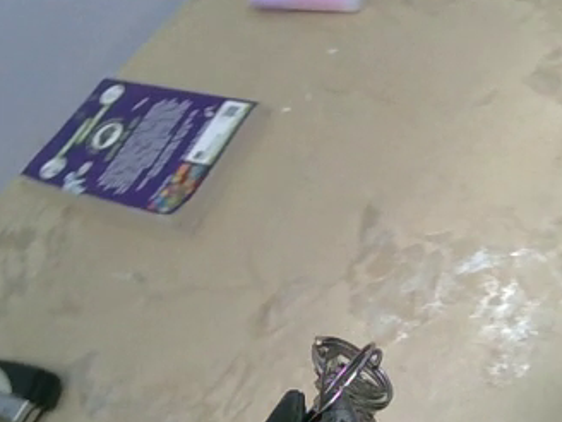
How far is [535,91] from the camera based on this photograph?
0.490m

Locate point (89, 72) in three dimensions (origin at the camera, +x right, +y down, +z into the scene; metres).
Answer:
(-0.191, -0.137, 0.723)

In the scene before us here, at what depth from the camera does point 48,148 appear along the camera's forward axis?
656 mm

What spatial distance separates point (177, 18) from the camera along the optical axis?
0.743 m

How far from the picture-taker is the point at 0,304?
590 millimetres

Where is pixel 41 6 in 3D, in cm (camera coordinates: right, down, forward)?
(-21.9, -18.7, 67.2)

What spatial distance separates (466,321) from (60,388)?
0.998 feet

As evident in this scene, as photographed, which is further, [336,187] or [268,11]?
[268,11]

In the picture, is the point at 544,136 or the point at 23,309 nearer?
the point at 544,136

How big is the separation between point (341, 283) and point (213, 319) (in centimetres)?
9.9

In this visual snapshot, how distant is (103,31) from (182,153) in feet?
0.712

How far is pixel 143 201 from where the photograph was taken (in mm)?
555

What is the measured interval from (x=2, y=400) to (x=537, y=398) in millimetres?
372

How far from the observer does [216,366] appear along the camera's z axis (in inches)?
18.16

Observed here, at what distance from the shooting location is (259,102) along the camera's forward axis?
0.609 metres

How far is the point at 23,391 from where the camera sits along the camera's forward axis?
483 millimetres

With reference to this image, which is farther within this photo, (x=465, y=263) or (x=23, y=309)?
(x=23, y=309)

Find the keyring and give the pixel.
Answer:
[350, 373]
